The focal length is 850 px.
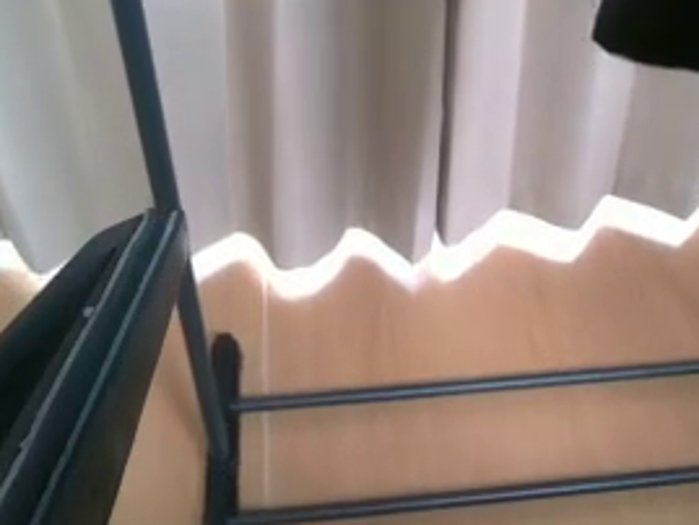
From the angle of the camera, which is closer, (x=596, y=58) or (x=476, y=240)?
(x=596, y=58)

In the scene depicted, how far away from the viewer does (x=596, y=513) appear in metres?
0.999

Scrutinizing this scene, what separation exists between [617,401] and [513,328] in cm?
18.5

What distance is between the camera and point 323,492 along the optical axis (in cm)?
104.2

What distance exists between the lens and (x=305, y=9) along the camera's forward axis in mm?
1060

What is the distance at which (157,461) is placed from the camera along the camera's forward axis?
3.570 ft

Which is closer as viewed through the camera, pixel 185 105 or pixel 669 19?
pixel 669 19

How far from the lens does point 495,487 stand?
1.029 metres

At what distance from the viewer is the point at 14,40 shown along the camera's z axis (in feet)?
3.670

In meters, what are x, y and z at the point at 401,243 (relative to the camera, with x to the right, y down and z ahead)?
(0.081, -0.030, 1.300)

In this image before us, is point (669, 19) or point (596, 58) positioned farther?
point (596, 58)

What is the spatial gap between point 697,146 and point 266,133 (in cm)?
64.1

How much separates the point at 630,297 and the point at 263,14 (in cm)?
66.9

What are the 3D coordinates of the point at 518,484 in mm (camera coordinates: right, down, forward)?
(208, 273, 1032)

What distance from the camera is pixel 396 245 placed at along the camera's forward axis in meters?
1.305

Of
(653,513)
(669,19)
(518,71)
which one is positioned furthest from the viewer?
(518,71)

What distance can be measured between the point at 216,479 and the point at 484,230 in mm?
597

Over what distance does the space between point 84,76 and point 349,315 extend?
48.4 cm

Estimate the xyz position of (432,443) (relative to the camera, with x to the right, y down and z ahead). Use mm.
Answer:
(108, 231, 1087)

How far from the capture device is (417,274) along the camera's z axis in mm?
1314

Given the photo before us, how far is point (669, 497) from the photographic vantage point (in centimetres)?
100.9

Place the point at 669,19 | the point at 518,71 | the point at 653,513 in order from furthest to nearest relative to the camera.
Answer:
1. the point at 518,71
2. the point at 653,513
3. the point at 669,19

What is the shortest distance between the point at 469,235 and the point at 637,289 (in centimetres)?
27.9
